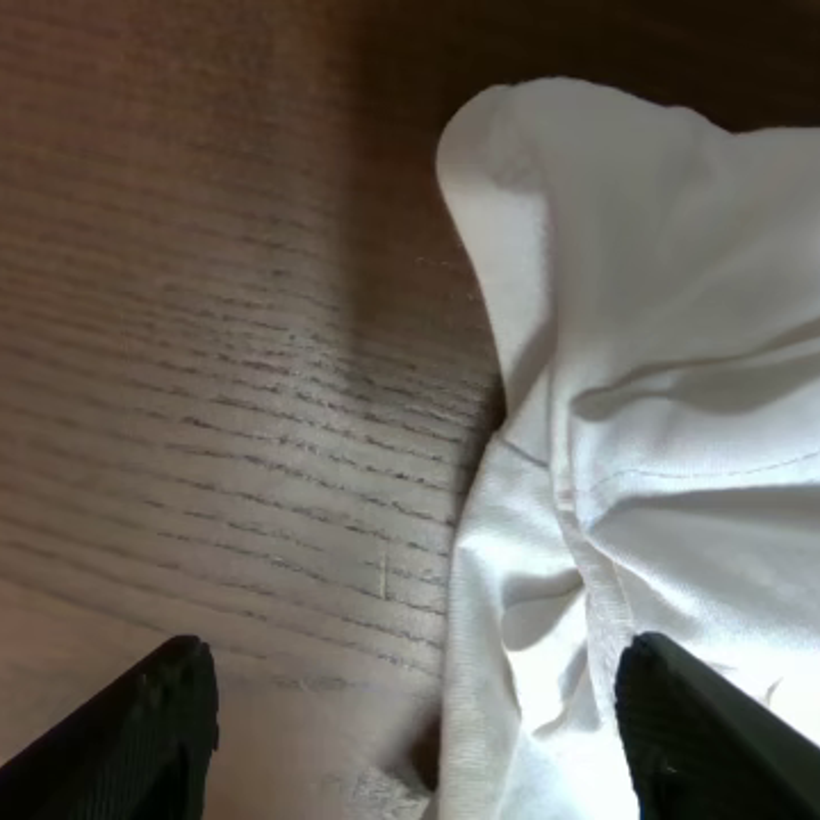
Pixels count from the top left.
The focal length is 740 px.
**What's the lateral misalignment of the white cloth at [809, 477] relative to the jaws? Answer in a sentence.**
I need to move sideways to line up with the white cloth at [809, 477], and the move is 0.072 m to the right.

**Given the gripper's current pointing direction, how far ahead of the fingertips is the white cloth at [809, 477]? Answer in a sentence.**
Ignoring sideways offset, the white cloth at [809, 477] is ahead of the fingertips along the approach axis by 0.044 m.

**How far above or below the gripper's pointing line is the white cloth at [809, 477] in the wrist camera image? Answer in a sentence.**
Seen from the wrist camera, the white cloth at [809, 477] sits off the gripper axis vertically, at 0.003 m up.

